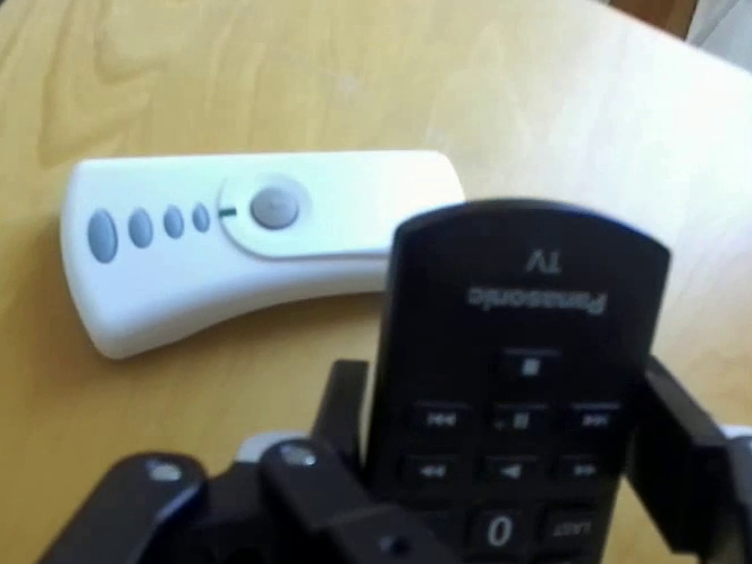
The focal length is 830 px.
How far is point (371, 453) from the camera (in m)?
0.146
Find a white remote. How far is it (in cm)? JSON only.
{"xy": [203, 236], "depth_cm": 25.0}
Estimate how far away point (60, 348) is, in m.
0.263
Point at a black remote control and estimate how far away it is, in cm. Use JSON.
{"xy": [525, 279], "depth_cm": 14.0}
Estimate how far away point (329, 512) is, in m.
0.109
